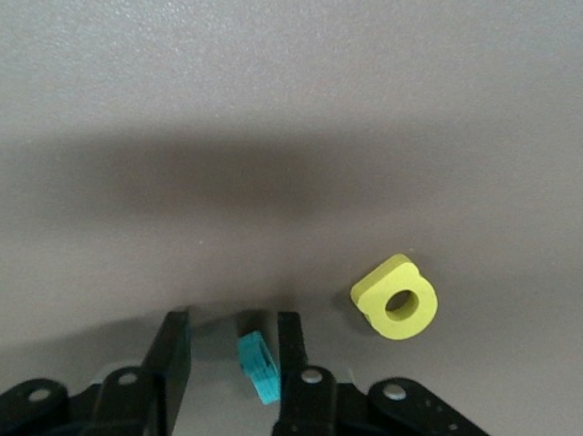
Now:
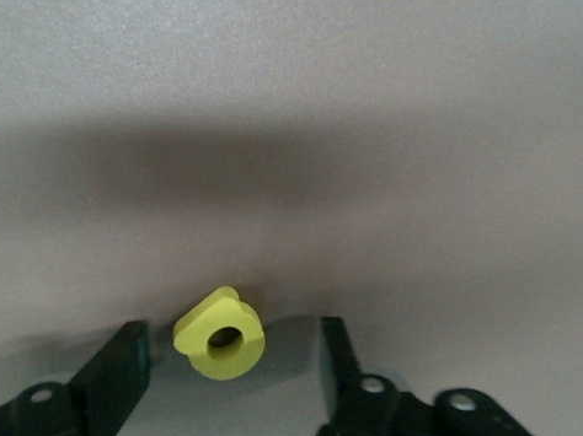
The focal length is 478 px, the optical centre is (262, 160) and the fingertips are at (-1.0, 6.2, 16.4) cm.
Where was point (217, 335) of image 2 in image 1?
[394, 298]
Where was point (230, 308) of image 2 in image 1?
[409, 273]
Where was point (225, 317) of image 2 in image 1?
[404, 281]
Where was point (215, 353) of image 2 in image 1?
[390, 315]
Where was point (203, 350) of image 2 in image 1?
[382, 311]
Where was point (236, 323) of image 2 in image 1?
[413, 287]
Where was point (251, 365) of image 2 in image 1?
[423, 327]
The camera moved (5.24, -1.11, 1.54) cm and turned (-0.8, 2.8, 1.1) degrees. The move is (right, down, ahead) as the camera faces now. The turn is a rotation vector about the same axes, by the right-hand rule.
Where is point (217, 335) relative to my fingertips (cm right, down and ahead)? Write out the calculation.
Match in image 1: (394, 298)
Lens distortion: small
Without the rotation = (394, 298) rotated by (0.8, -2.8, -1.1) degrees = (371, 287)
Parallax in x = 371 − 217 = 154 px
Pixels from centre = 371 − 262 = 109 px
Depth = (focal length × move right − pixels from centre × move ahead) ÷ parallax = (478 × 5.24 − 109 × 1.54) ÷ 154 = (2504.72 − 167.86) ÷ 154 = 2336.86 ÷ 154 = 15.2 cm
Right of the camera = (x − centre x) × depth ÷ focal length = (217 − 262) × 15.2 ÷ 478 = -1.4 cm
Down from the camera = (y − centre y) × depth ÷ focal length = (335 − 160) × 15.2 ÷ 478 = 5.6 cm
Offset = (right, down, depth) − fingertips = (-1.4, 5.6, 15.2) − (-1.0, 6.2, 16.4) = (-0.4, -0.6, -1.2) cm
Between the fingers? yes
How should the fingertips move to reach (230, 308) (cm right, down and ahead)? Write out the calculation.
Match in image 1: (409, 273)
Lens distortion: small
Without the rotation = (409, 273) rotated by (0.8, -2.8, -1.1) degrees = (385, 262)
Parallax in x = 385 − 230 = 155 px
Pixels from centre = 385 − 262 = 123 px
Depth = (focal length × move right − pixels from centre × move ahead) ÷ parallax = (478 × 5.24 − 123 × 1.54) ÷ 155 = (2504.72 − 189.42) ÷ 155 = 2315.3 ÷ 155 = 14.9 cm
Right of the camera = (x − centre x) × depth ÷ focal length = (230 − 262) × 14.9 ÷ 478 = -1.0 cm
Down from the camera = (y − centre y) × depth ÷ focal length = (308 − 160) × 14.9 ÷ 478 = 4.6 cm
Offset = (right, down, depth) − fingertips = (-1.0, 4.6, 14.9) − (-1.0, 6.2, 16.4) = (0.0, -1.6, -1.5) cm
Between the fingers? maybe
